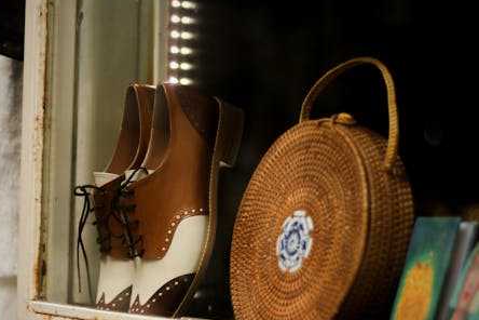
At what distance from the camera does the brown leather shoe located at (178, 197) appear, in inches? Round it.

about 50 in

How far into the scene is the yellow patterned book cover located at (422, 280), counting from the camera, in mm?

about 1067 mm

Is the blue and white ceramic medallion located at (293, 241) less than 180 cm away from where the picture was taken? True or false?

true

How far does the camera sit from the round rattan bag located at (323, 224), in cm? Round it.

about 113 cm

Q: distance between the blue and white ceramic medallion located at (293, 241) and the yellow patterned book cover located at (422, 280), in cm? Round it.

about 15 cm

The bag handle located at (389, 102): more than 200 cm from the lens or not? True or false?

false

